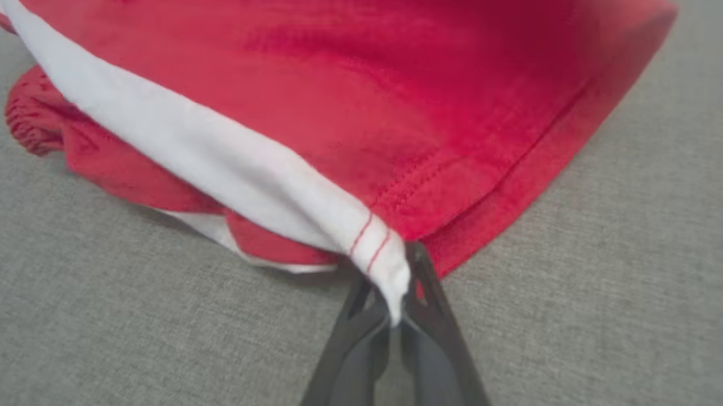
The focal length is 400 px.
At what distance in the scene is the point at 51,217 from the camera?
0.516ft

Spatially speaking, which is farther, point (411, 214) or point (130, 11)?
point (130, 11)

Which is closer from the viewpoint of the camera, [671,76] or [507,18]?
[507,18]

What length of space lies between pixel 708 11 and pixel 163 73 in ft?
0.717

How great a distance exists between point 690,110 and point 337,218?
0.127 m

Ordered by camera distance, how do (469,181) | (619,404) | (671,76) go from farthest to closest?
(671,76), (469,181), (619,404)

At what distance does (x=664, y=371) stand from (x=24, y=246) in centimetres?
20.4

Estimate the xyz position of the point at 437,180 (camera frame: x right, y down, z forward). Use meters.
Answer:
(0.021, -0.006, 0.108)

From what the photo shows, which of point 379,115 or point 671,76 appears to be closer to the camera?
point 379,115

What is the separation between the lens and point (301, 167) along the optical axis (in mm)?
98

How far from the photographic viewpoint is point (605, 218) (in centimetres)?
10.9

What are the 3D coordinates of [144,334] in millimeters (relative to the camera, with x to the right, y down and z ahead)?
(-63, 38, 120)

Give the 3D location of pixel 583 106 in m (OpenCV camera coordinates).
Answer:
(0.065, -0.028, 0.114)

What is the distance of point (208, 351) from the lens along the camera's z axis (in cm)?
11.2

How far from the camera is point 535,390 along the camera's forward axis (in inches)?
3.46

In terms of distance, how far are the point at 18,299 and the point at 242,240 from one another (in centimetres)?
9.2

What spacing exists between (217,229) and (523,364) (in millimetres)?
96

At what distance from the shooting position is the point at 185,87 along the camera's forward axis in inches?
4.65

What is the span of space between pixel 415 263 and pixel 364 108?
0.049 m

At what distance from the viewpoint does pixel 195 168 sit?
0.109 meters

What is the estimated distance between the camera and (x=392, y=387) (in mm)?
94

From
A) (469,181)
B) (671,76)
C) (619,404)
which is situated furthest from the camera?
(671,76)

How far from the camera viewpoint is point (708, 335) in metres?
0.086
